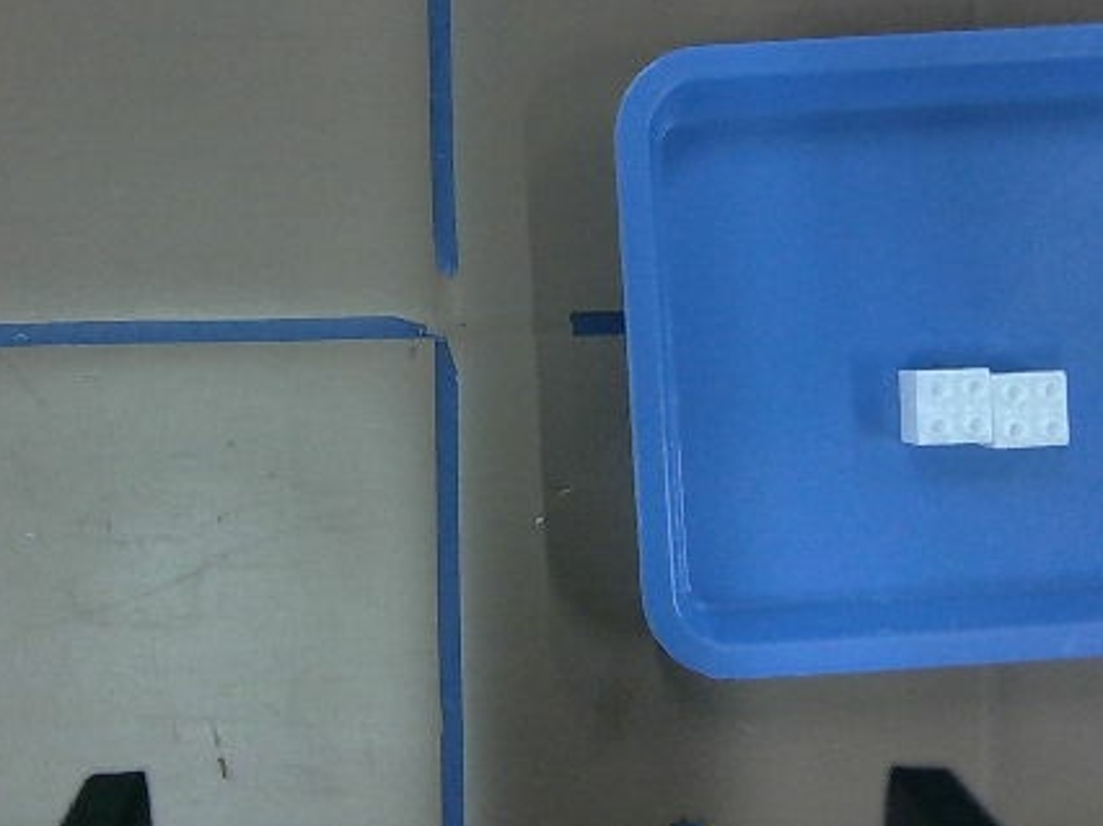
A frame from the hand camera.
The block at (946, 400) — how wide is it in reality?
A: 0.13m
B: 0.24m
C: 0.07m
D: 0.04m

D

